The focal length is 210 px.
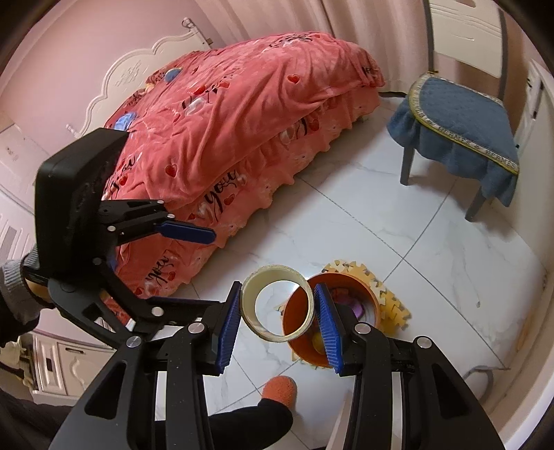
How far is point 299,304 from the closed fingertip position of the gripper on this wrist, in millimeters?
436

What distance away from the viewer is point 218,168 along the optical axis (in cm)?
67.8

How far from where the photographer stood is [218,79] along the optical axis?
0.721 metres

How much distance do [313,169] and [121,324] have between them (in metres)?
1.054

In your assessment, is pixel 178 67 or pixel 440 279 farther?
pixel 178 67

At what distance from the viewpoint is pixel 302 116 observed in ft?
2.343

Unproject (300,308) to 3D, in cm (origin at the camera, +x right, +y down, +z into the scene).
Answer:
(6.7, 20.2, 56.3)

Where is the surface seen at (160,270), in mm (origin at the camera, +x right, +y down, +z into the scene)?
(-499, 149, 820)

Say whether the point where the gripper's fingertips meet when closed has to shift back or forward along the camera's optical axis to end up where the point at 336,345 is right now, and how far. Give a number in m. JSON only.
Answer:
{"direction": "back", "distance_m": 0.057}

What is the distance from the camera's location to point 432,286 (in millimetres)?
615

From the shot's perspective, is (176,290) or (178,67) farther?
(178,67)

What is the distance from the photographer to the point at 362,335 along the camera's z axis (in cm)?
6.9

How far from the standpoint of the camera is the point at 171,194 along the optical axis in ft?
2.051

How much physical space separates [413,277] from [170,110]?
4.205 ft

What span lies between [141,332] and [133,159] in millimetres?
877

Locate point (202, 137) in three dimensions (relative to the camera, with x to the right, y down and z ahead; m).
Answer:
(-0.237, -0.315, 0.609)

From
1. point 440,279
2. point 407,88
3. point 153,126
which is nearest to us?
point 440,279

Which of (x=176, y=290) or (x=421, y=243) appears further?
(x=176, y=290)

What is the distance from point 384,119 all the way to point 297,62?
67.4 cm

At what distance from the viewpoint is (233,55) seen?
944 mm

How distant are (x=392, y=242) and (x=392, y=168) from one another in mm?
380

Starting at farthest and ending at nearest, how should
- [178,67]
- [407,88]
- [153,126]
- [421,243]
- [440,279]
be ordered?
[178,67]
[407,88]
[153,126]
[421,243]
[440,279]

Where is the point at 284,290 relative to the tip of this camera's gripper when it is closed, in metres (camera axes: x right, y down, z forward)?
(0.034, 0.181, 0.704)

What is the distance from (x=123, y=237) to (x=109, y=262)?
0.108 ft

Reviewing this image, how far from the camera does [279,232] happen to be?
0.955 metres

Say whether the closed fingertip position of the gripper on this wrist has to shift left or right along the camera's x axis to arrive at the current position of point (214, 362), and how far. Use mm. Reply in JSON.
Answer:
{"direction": "left", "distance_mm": 23}

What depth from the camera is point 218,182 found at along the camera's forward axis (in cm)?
74.4
